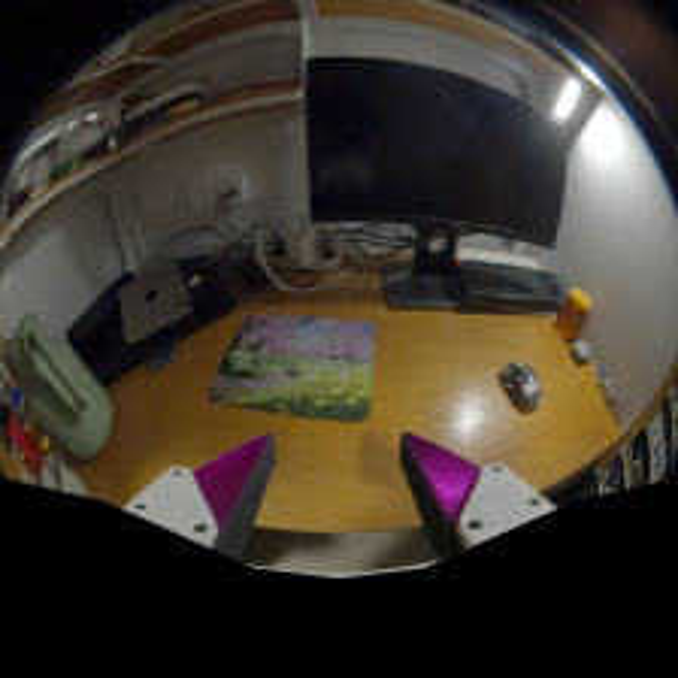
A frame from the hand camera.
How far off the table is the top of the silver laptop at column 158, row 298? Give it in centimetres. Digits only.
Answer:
7.3
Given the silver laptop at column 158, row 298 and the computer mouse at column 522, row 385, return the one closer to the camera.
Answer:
computer mouse
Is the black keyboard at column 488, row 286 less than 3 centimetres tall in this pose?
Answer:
no
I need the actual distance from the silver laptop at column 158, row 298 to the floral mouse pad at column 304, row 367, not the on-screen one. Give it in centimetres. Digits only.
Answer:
39.8
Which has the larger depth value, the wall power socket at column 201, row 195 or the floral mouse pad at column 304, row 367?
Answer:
wall power socket
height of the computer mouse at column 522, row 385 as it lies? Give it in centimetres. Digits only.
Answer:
3.4
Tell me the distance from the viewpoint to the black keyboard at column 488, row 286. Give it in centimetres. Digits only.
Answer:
52.5
